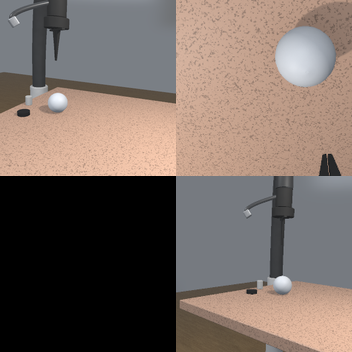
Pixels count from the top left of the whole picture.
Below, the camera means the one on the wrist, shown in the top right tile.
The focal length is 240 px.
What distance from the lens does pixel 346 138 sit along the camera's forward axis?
0.392 metres

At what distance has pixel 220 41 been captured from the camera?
0.314 m

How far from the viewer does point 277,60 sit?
26.5 cm

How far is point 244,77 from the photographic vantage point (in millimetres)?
342

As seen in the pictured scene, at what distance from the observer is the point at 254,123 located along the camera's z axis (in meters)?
0.392

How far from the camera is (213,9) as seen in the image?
28.9cm

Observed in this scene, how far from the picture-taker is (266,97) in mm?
359

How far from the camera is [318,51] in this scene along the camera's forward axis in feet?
0.785

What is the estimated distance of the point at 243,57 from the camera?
12.77 inches
